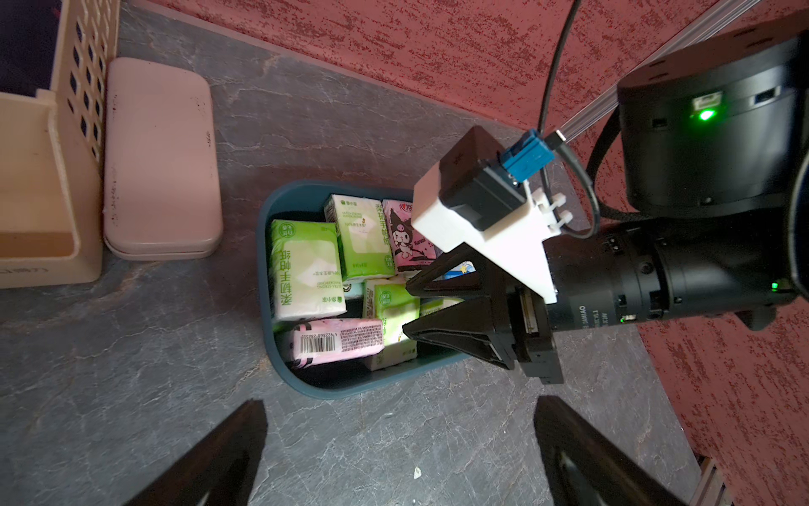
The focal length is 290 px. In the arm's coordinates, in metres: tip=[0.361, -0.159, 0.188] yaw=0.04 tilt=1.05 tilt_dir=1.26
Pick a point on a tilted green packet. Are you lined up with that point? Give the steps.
Tilted green packet: pixel (394, 307)
Spot straight below the gripper: (288, 412)
Error right in the image: about 0.065 m
Error up in the image: about 0.077 m
Image right, in the arm's axes = (cos(yaw), sin(yaw)) = (cos(0.04), sin(0.04)) = (0.999, 0.040)
Image up, in the arm's axes = (-sin(yaw), cos(yaw)) = (-0.040, 0.999)
Move = error right * image right + error up * image up = 0.065 * (0.999, 0.040) + 0.077 * (-0.040, 0.999) = (0.062, 0.080) m
New position = tip + move = (0.361, -0.159) + (0.062, 0.080) = (0.423, -0.079) m
Length of the move = sqrt(0.062^2 + 0.080^2) = 0.101 m
Lined up (within 0.02 m)? 0.101 >= 0.02, so no
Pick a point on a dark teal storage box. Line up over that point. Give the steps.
Dark teal storage box: pixel (264, 262)
Spot straight below the gripper: (288, 412)
Error right in the image: about -0.046 m
Error up in the image: about 0.088 m
Image right, in the arm's axes = (cos(yaw), sin(yaw)) = (cos(0.04), sin(0.04)) = (0.999, 0.040)
Image up, in the arm's axes = (-sin(yaw), cos(yaw)) = (-0.040, 0.999)
Move = error right * image right + error up * image up = -0.046 * (0.999, 0.040) + 0.088 * (-0.040, 0.999) = (-0.049, 0.086) m
New position = tip + move = (0.361, -0.159) + (-0.049, 0.086) = (0.312, -0.073) m
Length of the move = sqrt((-0.049)^2 + 0.086^2) = 0.099 m
Already lined up (within 0.02 m)? 0.099 >= 0.02, so no
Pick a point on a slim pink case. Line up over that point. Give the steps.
Slim pink case: pixel (162, 162)
Spot straight below the gripper: (288, 412)
Error right in the image: about -0.130 m
Error up in the image: about 0.161 m
Image right, in the arm's axes = (cos(yaw), sin(yaw)) = (cos(0.04), sin(0.04)) = (0.999, 0.040)
Image up, in the arm's axes = (-sin(yaw), cos(yaw)) = (-0.040, 0.999)
Move = error right * image right + error up * image up = -0.130 * (0.999, 0.040) + 0.161 * (-0.040, 0.999) = (-0.136, 0.156) m
New position = tip + move = (0.361, -0.159) + (-0.136, 0.156) = (0.225, -0.003) m
Length of the move = sqrt((-0.136)^2 + 0.156^2) = 0.207 m
Already lined up (within 0.02 m)? 0.207 >= 0.02, so no
